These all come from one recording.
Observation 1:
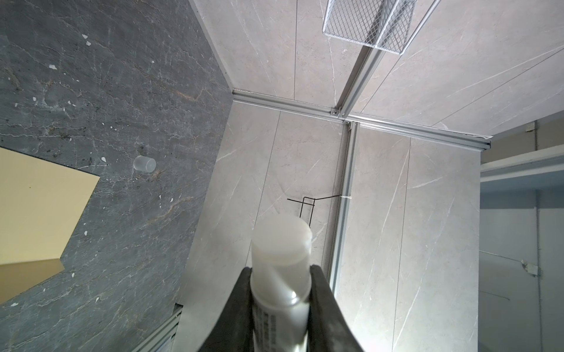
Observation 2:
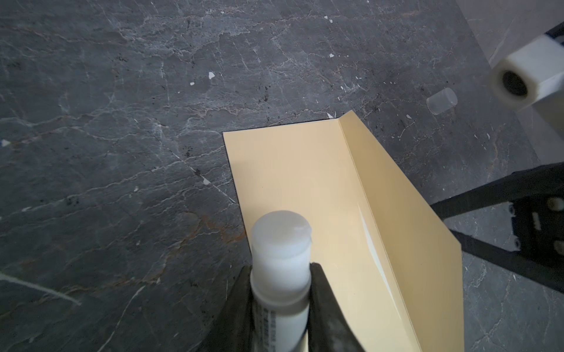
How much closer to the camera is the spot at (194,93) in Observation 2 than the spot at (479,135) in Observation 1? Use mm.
560 mm
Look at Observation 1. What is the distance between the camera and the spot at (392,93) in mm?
595 mm
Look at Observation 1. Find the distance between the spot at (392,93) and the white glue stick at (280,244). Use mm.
666 mm
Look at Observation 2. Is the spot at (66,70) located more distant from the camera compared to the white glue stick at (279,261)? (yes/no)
yes
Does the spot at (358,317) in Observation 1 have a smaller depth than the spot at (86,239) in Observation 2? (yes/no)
no
